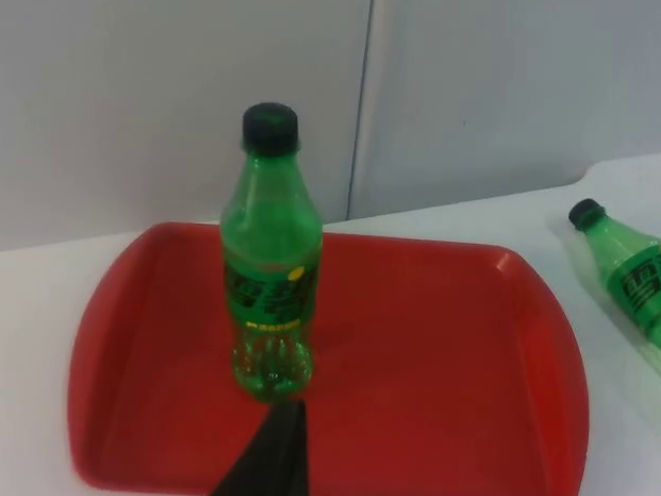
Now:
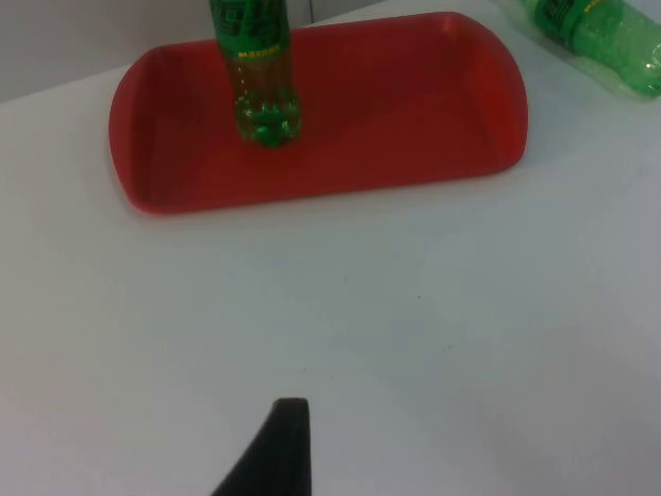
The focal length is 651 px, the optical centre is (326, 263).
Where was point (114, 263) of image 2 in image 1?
out of view
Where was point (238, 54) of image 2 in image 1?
[247, 323]
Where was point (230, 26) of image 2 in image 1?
[243, 297]
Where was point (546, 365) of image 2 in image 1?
out of view
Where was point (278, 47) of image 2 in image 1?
[298, 321]
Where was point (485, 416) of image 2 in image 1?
out of view
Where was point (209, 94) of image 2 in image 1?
[209, 300]
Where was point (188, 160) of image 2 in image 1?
[163, 402]
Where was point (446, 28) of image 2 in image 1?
[501, 269]
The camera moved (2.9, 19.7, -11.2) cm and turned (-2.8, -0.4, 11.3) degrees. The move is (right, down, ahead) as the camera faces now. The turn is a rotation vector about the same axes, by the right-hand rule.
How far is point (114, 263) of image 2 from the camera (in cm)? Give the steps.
Same point in image 1: out of view, so can't triangulate
Estimated depth ≈ 53.7 cm
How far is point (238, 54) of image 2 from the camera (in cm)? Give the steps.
Same point in image 1: (247, 323)
Lens distortion: small
Corrected for the turn = (247, 323) rotated by (2.8, 0.4, -11.3) degrees = (262, 305)
Shift in y = 305 - 54 = 251 px
Pixels from centre = 305 - 263 = 42 px
Depth = (focal length · move down - pixels from centre · move ahead) / shift = (651 · 19.7 - 42 · (-11.2)) / 251 = (12824.7 - (-470.4)) / 251 = 13295.1 / 251 = 53.0 cm
